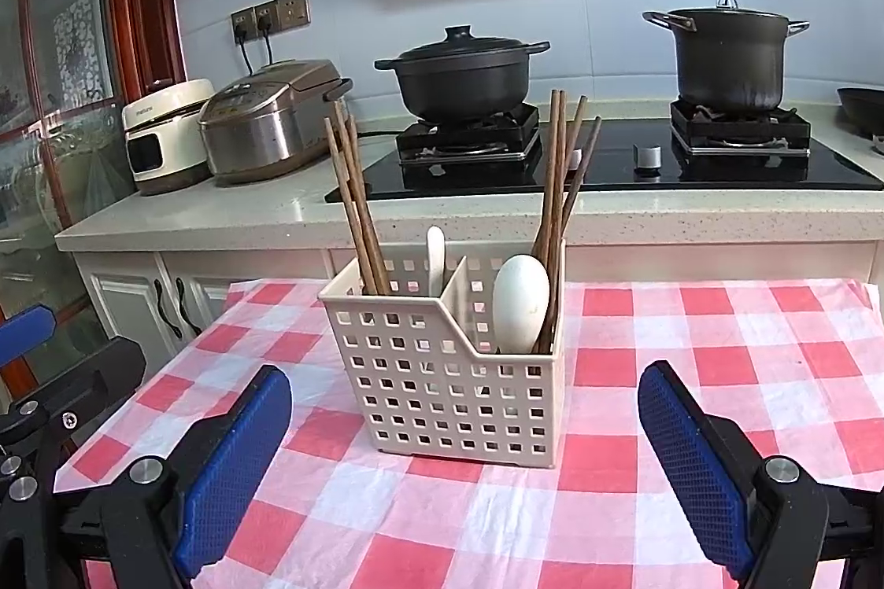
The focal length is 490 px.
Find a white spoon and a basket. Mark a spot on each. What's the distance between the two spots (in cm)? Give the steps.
White spoon: at (522, 286), depth ~ 29.6 cm
Basket: at (434, 389), depth ~ 31.4 cm
Difference in the image plane ~ 9.0 cm
Depth difference = 31.4 - 29.6 = 1.8 cm
Straight-line distance = sqrt(difference in the image plane**2 + depth difference**2) = sqrt(9.0**2 + 1.8**2) = 9.2 cm
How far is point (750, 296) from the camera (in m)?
0.478
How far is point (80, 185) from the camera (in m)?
1.200
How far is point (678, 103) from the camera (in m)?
0.809
